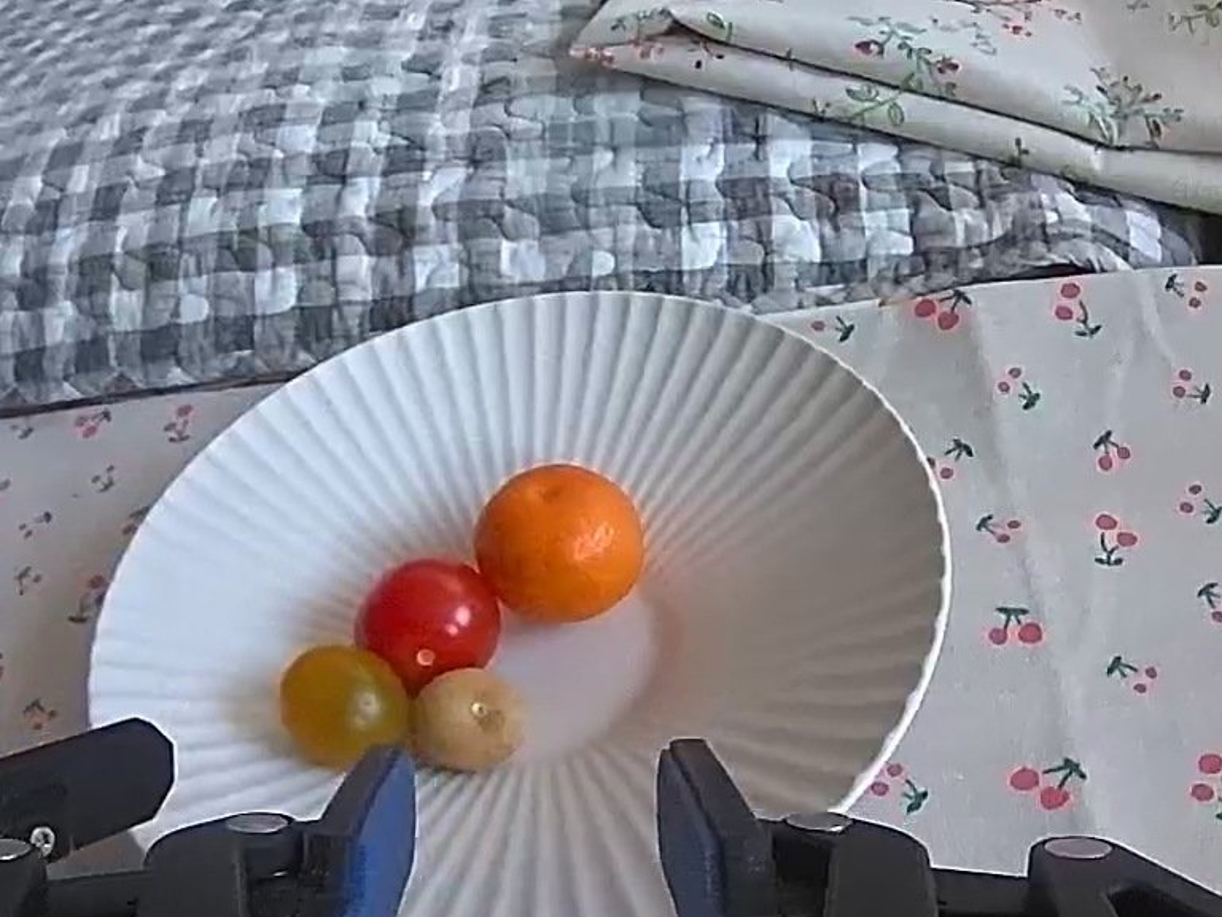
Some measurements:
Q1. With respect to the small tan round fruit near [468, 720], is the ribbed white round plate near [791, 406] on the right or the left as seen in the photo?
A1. right

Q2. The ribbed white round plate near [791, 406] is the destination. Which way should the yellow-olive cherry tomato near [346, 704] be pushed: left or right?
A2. right

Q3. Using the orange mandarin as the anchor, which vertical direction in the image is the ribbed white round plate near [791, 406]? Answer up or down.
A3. up

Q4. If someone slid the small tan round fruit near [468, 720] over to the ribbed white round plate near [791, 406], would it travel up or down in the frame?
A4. up

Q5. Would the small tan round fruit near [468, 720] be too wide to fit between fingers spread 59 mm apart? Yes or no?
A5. no

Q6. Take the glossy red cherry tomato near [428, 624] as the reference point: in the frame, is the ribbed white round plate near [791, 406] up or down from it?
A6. up

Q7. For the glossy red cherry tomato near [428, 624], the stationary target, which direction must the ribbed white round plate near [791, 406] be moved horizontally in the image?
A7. left

